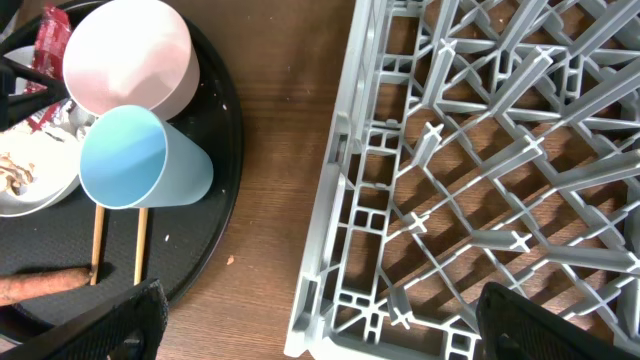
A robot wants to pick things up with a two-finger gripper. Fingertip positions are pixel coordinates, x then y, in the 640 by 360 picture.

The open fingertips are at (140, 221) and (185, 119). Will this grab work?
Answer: Yes

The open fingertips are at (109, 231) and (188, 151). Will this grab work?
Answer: No

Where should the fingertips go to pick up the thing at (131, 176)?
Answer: [[127, 218], [167, 112]]

